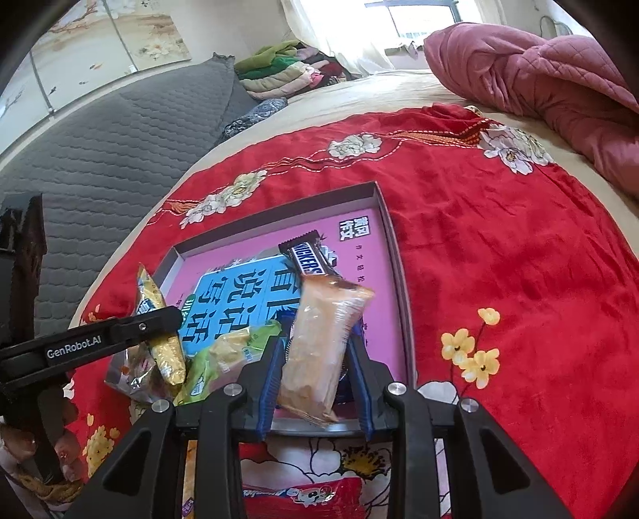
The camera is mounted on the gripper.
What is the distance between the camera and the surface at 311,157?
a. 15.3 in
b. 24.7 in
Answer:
a.
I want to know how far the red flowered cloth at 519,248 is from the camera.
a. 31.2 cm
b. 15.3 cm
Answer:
b.
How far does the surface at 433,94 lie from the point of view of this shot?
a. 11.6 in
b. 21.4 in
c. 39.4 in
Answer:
b.
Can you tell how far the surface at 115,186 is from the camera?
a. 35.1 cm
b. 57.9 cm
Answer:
b.
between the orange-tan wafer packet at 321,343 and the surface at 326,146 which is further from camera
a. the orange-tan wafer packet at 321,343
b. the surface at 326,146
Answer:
b.
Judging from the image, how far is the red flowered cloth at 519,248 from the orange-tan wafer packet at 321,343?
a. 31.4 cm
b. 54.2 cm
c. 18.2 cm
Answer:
c.
